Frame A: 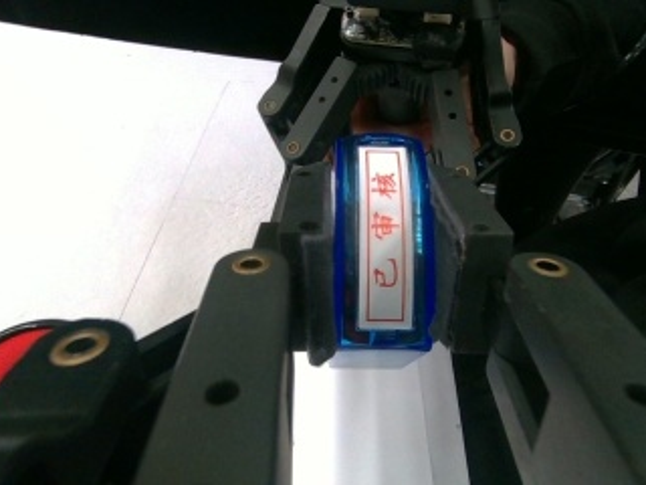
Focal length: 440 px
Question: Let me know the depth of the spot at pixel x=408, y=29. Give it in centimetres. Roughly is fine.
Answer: About 17 cm.

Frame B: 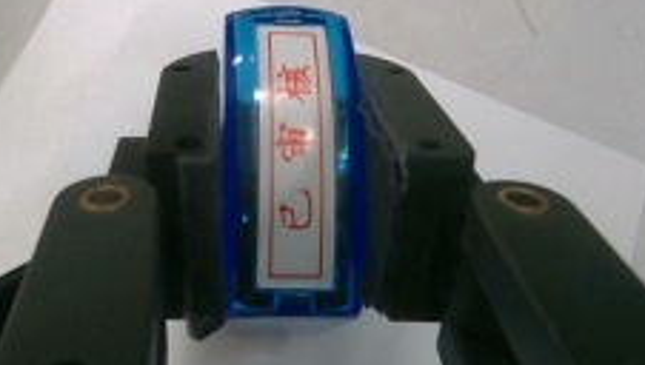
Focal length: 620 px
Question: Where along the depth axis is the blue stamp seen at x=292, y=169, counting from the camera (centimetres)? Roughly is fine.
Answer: About 10 cm.

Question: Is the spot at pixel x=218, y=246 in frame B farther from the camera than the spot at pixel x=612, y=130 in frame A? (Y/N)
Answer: N.

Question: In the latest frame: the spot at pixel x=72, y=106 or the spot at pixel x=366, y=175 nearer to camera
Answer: The spot at pixel x=366, y=175.

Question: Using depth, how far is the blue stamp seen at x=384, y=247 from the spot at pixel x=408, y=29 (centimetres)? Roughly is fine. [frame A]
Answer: About 11 cm.

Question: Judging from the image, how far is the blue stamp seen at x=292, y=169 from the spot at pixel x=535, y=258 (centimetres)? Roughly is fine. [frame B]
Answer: About 4 cm.

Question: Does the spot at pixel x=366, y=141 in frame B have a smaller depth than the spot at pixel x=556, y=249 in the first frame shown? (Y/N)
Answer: Y.

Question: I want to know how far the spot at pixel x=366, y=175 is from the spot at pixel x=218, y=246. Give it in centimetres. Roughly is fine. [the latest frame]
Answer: About 3 cm.

